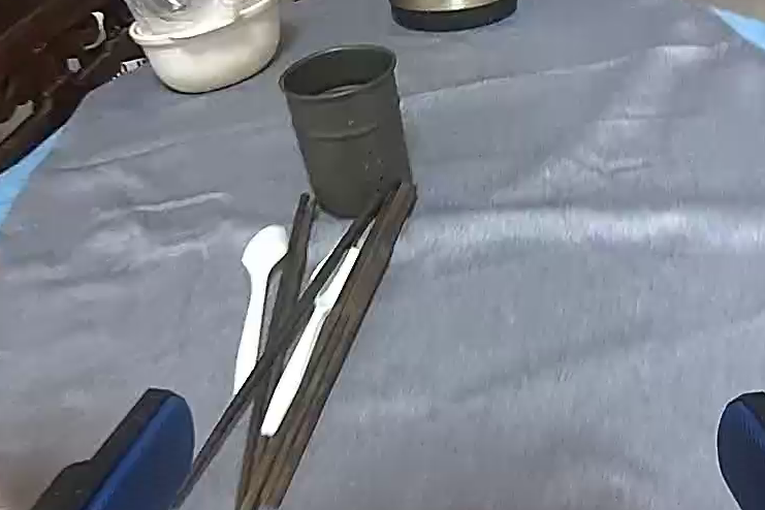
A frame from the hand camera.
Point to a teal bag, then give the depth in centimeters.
I don't see a teal bag.
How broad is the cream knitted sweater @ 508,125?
This image doesn't seem to have a cream knitted sweater in it.
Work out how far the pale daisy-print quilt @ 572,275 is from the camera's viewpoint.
No pale daisy-print quilt in view, so I can't say.
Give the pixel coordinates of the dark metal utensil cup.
346,127
